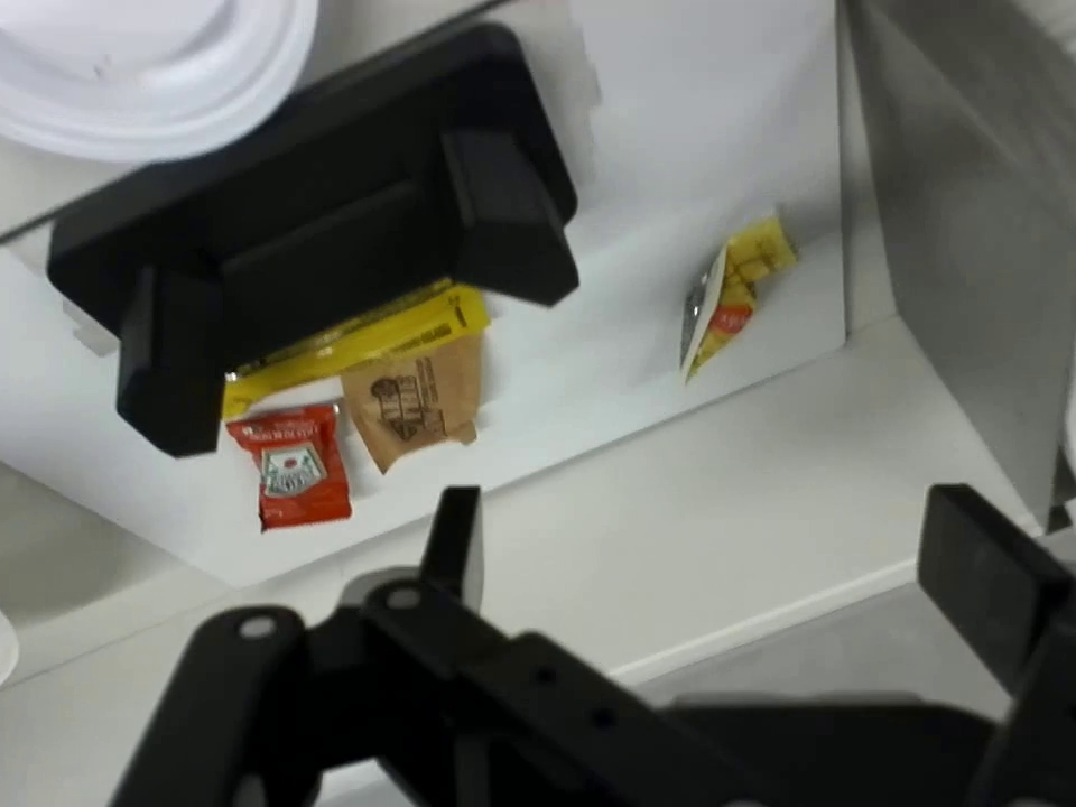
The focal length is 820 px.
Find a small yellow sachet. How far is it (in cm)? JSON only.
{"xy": [756, 270], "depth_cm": 27.9}
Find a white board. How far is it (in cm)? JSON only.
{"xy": [659, 136], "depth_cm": 24.3}
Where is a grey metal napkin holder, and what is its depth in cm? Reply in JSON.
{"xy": [985, 224], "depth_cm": 20.7}
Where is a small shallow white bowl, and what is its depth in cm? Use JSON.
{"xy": [154, 129], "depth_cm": 19.6}
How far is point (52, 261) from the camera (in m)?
0.209
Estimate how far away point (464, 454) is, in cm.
33.9
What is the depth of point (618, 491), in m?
0.354
